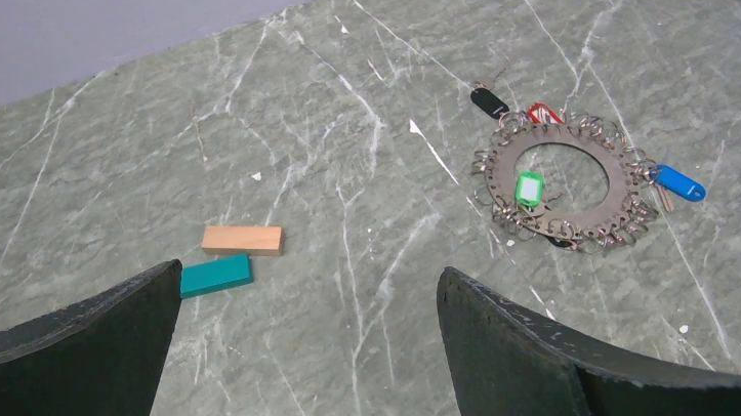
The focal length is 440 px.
Operator: How far in the gripper's pointing direction does the blue key at pixel x=672, y=178 lie beyond the fingertips in cm? No need to be exact.
Robot: ~21cm
Operator: How far in the gripper's pointing direction does the tan block at pixel x=229, y=240 lie beyond the fingertips in cm? No need to be exact.
Robot: ~17cm
Operator: How far in the gripper's pointing direction does the teal block at pixel x=222, y=275 lie beyond the fingertips in cm? No need to be exact.
Robot: ~13cm
Operator: On which side, left or right, of the fingers is the blue key at pixel x=672, y=178?
Robot: right
Operator: Is the teal block at pixel x=222, y=275 positioned to the left or right of the gripper in this frame?
Robot: left
Operator: Sideways adjustment for the tan block at pixel x=229, y=240 in cm? No need to be exact.
Robot: 9cm to the left
